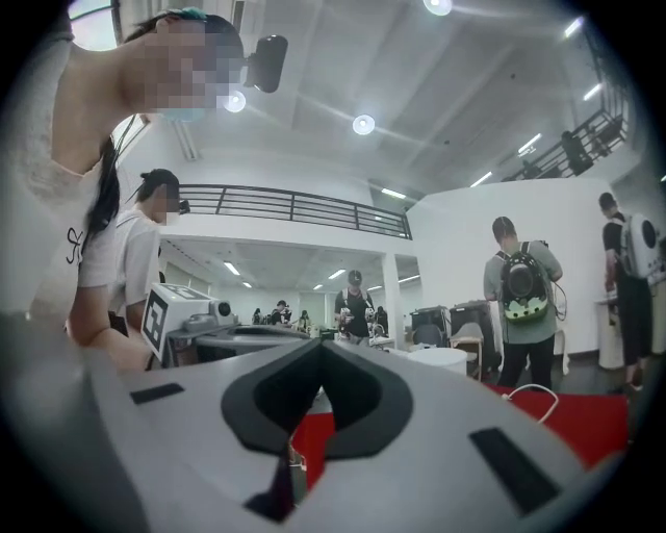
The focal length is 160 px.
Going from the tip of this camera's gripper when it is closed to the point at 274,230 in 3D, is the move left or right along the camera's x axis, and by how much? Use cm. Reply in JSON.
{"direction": "left", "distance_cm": 99.4}

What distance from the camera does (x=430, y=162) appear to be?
11.987 feet

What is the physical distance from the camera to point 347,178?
12.326 ft

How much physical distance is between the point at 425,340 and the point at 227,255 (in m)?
4.289

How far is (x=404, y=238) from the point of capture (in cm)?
345.1

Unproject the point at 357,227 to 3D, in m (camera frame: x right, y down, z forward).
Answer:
(0.609, -0.834, 3.413)

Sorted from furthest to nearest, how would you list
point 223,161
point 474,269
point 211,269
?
1. point 211,269
2. point 223,161
3. point 474,269

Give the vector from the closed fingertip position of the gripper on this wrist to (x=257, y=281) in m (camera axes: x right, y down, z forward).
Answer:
(-2.434, 0.509, 4.907)

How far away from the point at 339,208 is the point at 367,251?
3.823ft

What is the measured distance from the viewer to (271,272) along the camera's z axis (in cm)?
436.5

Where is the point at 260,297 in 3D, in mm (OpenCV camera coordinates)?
(-2355, 1098, 5038)

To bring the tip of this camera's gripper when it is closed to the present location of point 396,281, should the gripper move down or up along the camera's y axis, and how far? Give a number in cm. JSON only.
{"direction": "down", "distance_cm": 29.3}

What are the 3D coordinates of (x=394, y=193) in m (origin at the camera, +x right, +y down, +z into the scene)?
(1.899, -2.104, 4.181)

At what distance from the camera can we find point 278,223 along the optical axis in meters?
2.759

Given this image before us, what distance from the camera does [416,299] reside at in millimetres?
3931

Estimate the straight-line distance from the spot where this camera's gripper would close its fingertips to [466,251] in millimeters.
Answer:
3190

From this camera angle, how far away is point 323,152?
349.3 centimetres

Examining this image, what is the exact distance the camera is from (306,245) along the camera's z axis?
282.8 centimetres

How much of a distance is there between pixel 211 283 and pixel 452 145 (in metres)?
8.575

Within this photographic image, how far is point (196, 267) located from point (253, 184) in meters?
2.905

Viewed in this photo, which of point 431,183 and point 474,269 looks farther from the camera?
point 431,183

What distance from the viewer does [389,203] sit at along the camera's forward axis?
13.201ft

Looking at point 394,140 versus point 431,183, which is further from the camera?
point 431,183

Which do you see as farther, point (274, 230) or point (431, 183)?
point (431, 183)

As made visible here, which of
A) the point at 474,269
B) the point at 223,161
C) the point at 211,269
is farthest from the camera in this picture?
the point at 211,269

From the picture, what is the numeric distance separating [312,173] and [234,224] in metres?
2.202

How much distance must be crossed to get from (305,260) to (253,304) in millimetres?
2675
